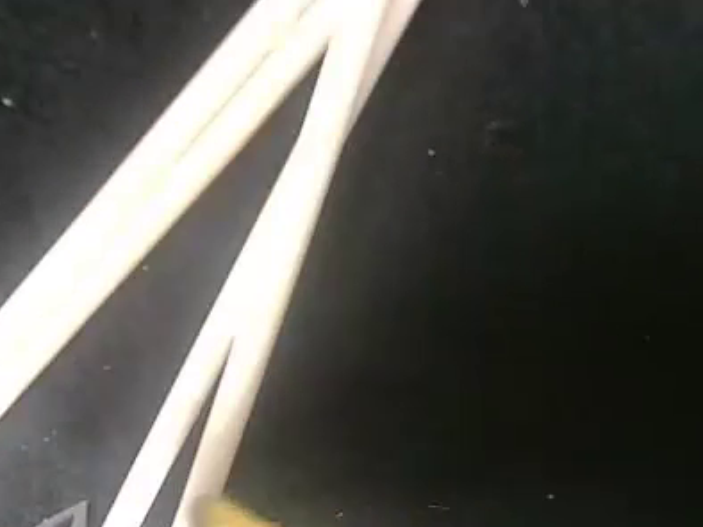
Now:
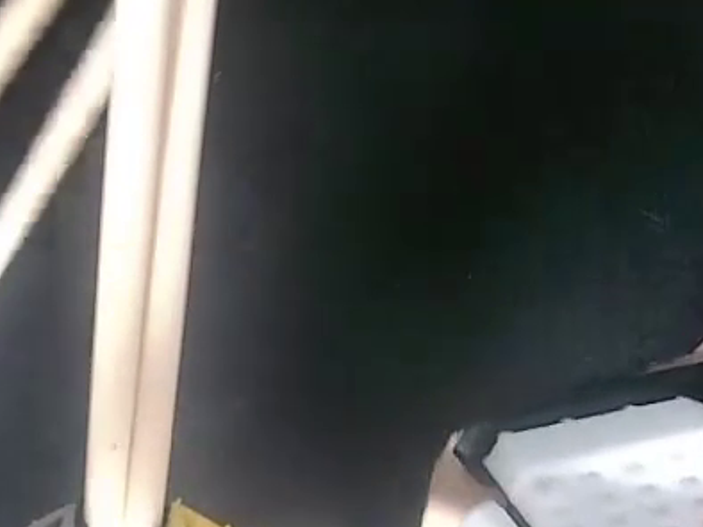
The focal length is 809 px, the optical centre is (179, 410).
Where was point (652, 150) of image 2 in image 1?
out of view
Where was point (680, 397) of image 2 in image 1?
out of view
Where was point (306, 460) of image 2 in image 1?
out of view
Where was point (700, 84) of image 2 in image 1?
out of view
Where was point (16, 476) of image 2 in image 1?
out of view
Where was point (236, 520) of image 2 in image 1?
out of view
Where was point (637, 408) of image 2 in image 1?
out of view
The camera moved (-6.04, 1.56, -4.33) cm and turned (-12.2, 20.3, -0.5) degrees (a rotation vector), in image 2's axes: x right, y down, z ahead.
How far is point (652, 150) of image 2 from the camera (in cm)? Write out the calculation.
Same point in image 1: out of view, so can't triangulate
Estimated depth ≈ 17.7 cm
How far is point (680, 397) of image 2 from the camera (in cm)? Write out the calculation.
Same point in image 1: out of view, so can't triangulate
Estimated depth ≈ 20.6 cm
